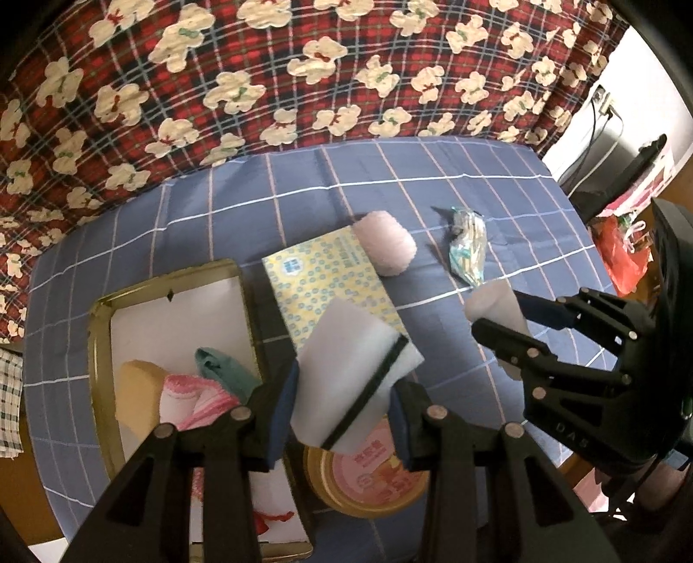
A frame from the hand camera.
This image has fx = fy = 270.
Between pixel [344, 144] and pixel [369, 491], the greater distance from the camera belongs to pixel [344, 144].
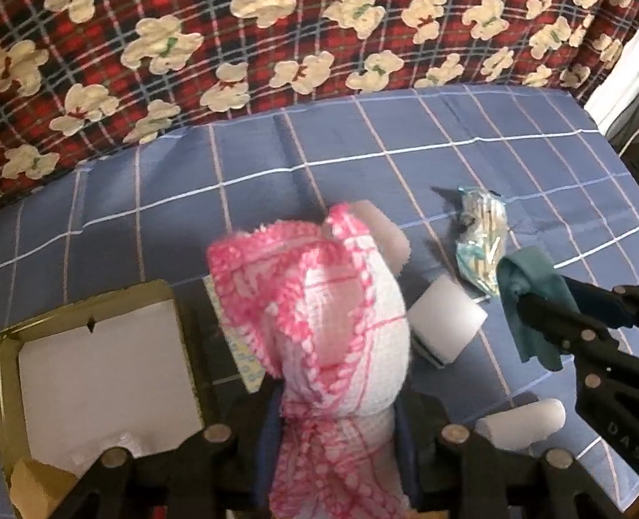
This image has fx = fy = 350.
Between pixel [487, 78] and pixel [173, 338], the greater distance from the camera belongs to pixel [487, 78].
